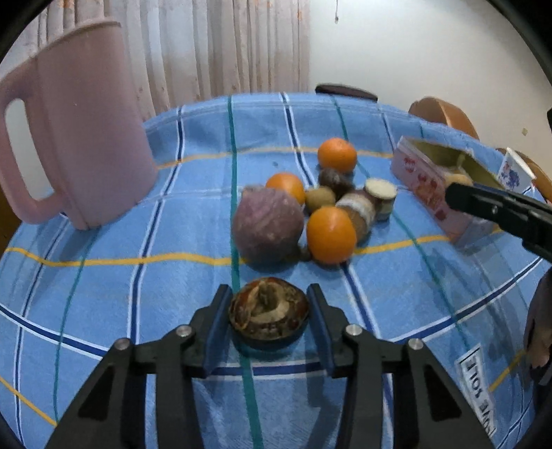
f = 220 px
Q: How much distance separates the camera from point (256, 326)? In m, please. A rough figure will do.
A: 0.09 m.
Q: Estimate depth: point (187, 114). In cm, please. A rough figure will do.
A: 26 cm.
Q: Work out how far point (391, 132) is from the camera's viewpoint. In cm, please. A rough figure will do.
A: 28 cm.
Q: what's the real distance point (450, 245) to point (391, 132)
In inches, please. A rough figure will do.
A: 8 in.
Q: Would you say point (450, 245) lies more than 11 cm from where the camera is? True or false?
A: True.
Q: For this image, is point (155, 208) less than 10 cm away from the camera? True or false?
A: False.
